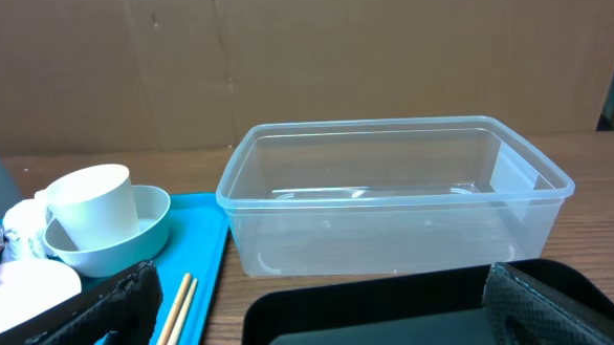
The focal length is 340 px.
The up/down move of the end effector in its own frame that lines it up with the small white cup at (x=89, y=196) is 4.4 inches down.
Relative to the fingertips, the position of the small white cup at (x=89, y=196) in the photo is higher.
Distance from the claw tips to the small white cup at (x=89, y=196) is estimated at 13.7 inches.
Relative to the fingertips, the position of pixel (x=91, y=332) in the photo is lower.
